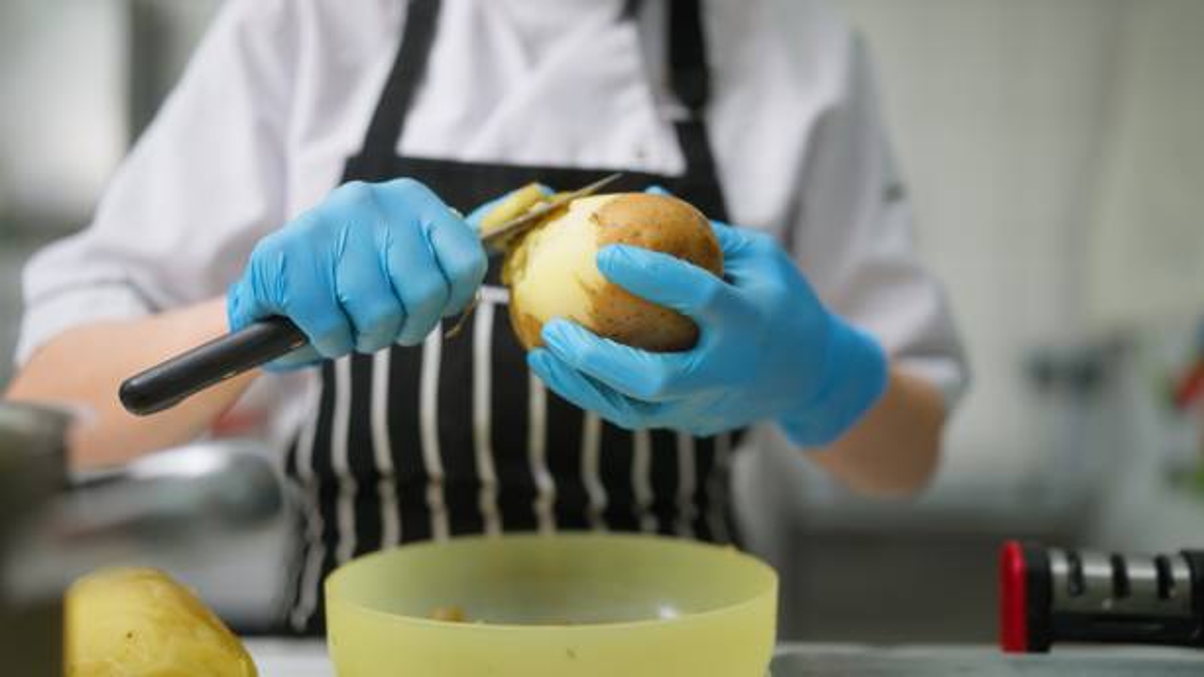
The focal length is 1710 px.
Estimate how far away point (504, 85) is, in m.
0.93
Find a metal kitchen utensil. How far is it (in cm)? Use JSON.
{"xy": [276, 335], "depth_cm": 69.1}
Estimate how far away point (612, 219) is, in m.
0.74
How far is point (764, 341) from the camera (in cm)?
79.6
